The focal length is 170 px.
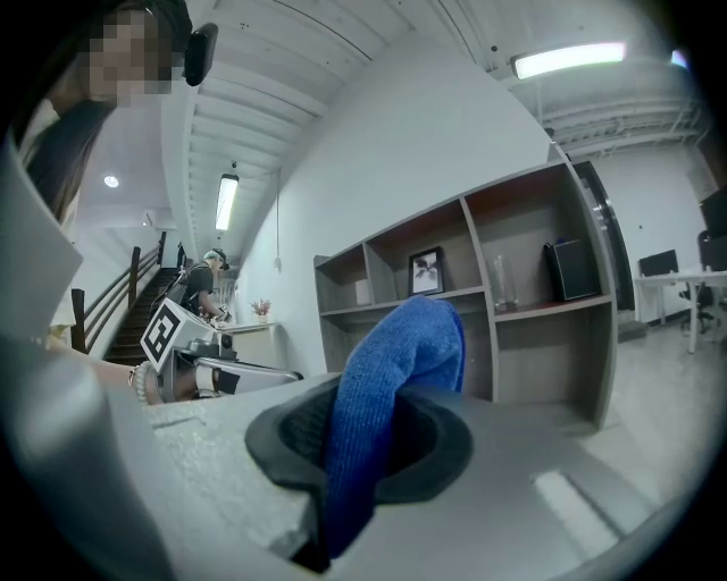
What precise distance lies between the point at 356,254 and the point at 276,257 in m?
1.354

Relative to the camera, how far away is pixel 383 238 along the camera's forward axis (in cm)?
53.7

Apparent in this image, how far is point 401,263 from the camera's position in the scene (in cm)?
60.8

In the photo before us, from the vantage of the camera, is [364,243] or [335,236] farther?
[335,236]

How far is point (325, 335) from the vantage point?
2.376 feet

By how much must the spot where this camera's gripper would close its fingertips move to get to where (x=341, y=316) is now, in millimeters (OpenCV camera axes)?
(-108, 75, 702)

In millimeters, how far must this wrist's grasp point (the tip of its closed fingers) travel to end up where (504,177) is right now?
449

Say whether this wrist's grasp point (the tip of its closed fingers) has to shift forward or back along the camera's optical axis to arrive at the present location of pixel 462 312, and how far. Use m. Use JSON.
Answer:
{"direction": "forward", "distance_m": 0.342}

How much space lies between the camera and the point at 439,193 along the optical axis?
1.722ft

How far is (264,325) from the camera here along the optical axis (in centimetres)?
111.8

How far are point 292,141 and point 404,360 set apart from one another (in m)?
2.350

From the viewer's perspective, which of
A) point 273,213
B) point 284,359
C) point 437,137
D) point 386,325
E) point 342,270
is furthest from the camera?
point 273,213

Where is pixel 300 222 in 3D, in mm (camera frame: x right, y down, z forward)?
(-520, -535, 1274)

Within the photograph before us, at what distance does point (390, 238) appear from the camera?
21.44 inches

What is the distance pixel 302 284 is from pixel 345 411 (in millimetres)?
1261

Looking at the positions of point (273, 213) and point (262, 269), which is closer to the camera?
point (273, 213)

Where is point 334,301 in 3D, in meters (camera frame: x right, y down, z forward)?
(-0.145, 0.056, 0.799)

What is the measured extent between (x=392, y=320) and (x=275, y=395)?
0.070m

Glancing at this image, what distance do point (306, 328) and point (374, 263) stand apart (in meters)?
0.883

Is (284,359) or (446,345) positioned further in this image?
(284,359)

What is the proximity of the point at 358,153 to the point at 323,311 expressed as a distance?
87.4cm

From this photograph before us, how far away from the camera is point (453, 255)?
0.478 metres

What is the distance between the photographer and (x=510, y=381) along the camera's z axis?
1.165 feet

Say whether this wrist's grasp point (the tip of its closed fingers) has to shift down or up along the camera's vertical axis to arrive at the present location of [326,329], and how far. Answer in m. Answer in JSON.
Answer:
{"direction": "down", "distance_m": 0.125}

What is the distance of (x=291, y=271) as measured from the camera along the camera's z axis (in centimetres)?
138.3

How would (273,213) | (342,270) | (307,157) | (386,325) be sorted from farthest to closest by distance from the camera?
(273,213) → (307,157) → (342,270) → (386,325)

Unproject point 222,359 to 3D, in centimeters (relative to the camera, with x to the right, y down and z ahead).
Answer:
(-17.0, 8.3, 16.0)
